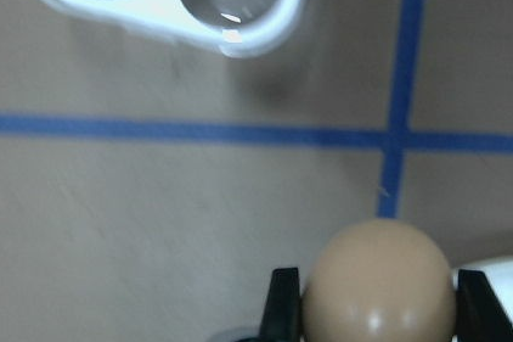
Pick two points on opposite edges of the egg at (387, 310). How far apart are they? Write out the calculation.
Physical size: about 3.7 cm
Edge pixels: (303, 310), (454, 310)
Size in the image = 454 - 303 = 151 px
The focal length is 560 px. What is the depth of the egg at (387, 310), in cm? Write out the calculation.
Depth = focal length * physical size / size in the image = 560 * 3.7 / 151 = 13.7 cm
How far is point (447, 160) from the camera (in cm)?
25.8
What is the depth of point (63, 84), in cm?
24.0
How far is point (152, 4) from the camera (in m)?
0.200
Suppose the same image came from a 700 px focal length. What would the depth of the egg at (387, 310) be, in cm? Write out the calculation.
Depth = focal length * physical size / size in the image = 700 * 3.7 / 151 = 17.2 cm
